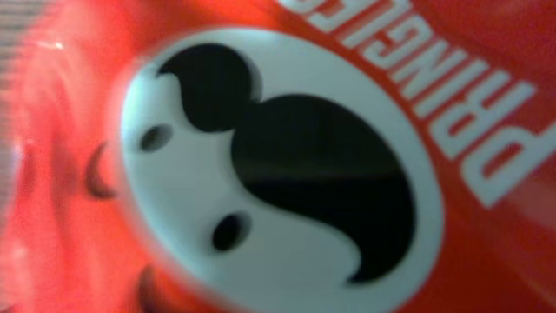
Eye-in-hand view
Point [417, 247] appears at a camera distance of 8.3 centimetres.
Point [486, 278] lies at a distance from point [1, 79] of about 24.2 centimetres.
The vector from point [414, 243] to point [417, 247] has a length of 0.1 centimetres.
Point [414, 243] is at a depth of 8.3 centimetres.
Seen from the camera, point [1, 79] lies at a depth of 15.8 centimetres.
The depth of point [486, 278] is 7.9 centimetres.
